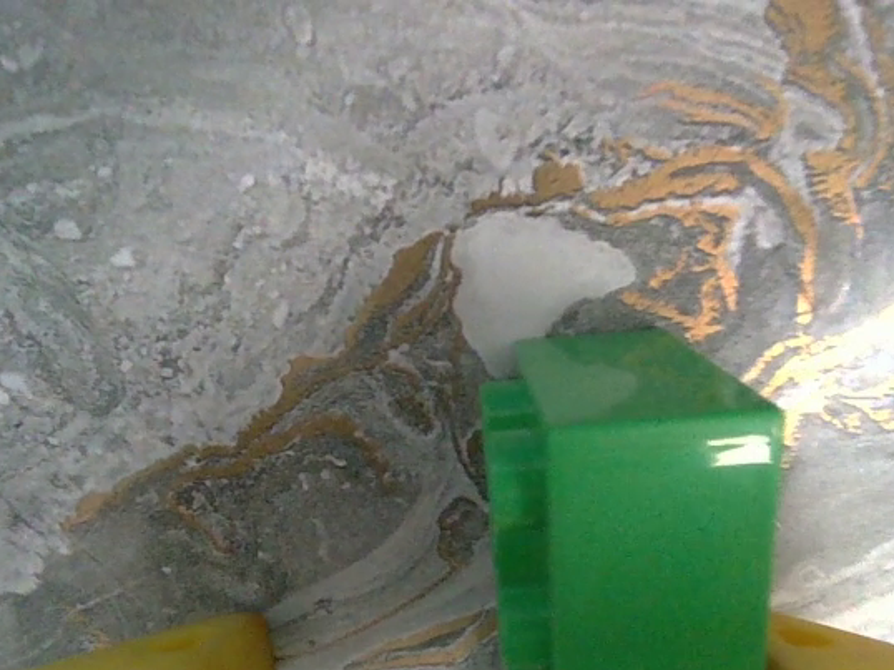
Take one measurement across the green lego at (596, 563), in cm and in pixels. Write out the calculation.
True size: about 2.7 cm
Opposite edges: (496, 563), (770, 563)
Size in the image = 770 - 496 = 274 px
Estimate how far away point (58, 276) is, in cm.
7.7
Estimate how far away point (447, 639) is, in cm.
9.4
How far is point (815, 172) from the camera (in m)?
0.075
